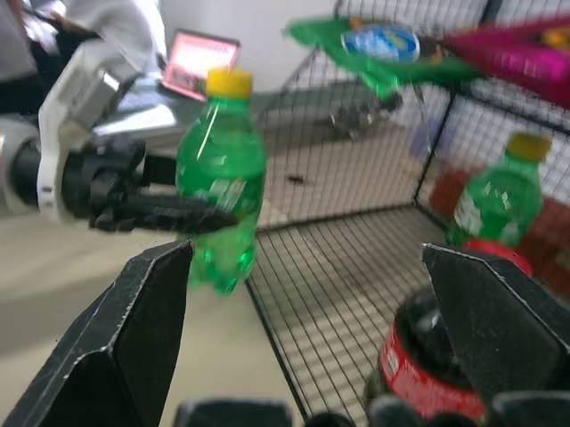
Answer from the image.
1. how far away is the spot at (476,343) from the camera in this shot
Tell me briefly.
Approximately 7.8 cm.
2. How far does the spot at (225,183) lie from the point of view of this shot? Tell me briefly.
Roughly 23.3 cm from the viewpoint.
3. What depth would a depth sensor at the camera report for the spot at (385,33)? Answer in a sentence.
The camera is 25.6 cm from the spot at (385,33).
4. For this image, is the spot at (303,328) less than 23 cm away from the camera? Return a boolean.
false
5. From this vantage point, how far off is the spot at (238,185)? Answer in a sentence.
Its depth is about 23.5 cm.
